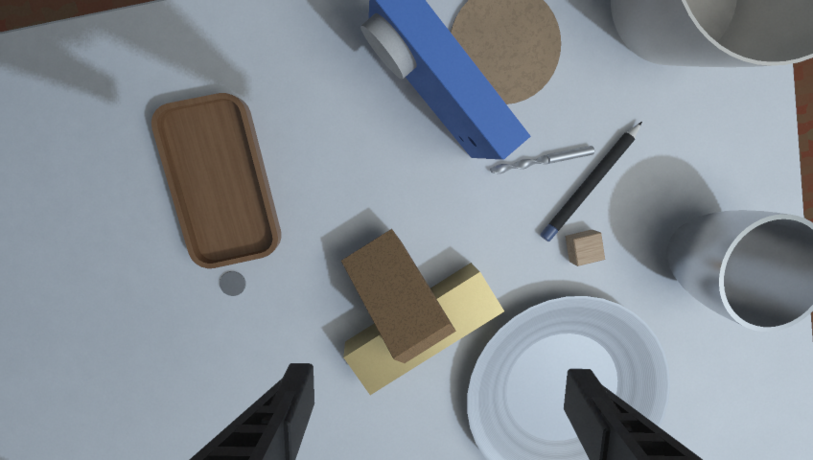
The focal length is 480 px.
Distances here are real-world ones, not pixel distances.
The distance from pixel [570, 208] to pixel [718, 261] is 10.9 centimeters.
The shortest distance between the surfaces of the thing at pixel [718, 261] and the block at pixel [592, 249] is 5.5 centimeters.
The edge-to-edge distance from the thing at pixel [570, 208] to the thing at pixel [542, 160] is 0.9 centimeters.
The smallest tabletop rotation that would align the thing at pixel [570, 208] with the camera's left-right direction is 51°.
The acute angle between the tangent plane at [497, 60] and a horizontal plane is 0°.
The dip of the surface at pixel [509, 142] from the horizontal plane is 0°.
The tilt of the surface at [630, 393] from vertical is 66°.
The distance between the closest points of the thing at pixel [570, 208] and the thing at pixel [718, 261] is 7.8 centimeters.
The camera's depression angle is 79°.
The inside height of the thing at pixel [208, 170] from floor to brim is 1.2 centimeters.
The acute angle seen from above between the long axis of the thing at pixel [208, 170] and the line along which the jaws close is 78°.
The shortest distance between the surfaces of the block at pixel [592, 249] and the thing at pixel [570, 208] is 0.9 centimeters.
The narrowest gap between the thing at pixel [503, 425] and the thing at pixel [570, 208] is 4.7 centimeters.
